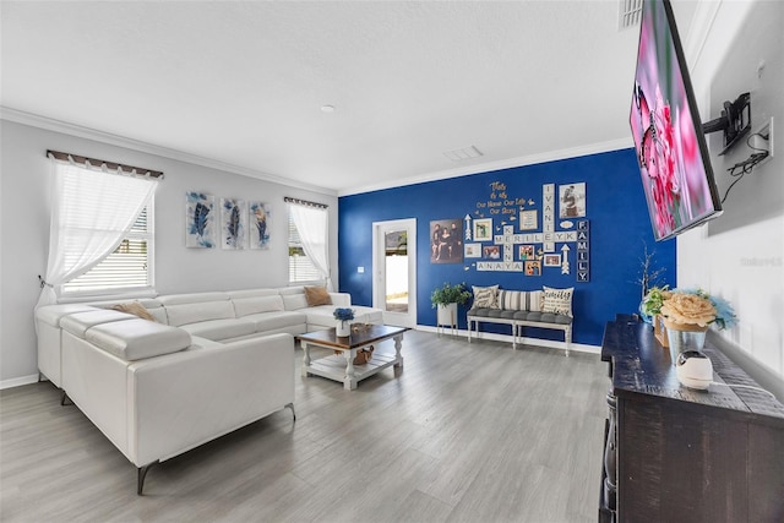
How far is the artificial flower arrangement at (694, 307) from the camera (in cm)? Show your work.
Edges: (640, 303), (736, 316)
True size ~ 38.4 cm
Size in pixels = sqrt((736 - 640)**2 + (316 - 303)**2) = 97 px
Focal length ~ 340 px
Depth = focal length * true size / size in pixels = 340 * 38.4 / 97 = 134.6 cm
